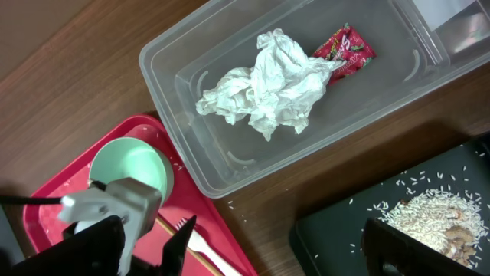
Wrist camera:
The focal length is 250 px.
> How far in the gripper's pointing direction does the white tissue at (272, 90) lie beyond the fingertips, in cm? Format: JSON
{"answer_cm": 22.8}
> How far in the gripper's pointing direction does the red tray at (187, 203) lie beyond the fingertips, in cm? Format: JSON
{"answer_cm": 21.7}
> How far in the gripper's pointing direction does the shiny red wrapper at (346, 47) lie beyond the fingertips, in cm? Format: JSON
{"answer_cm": 25.4}
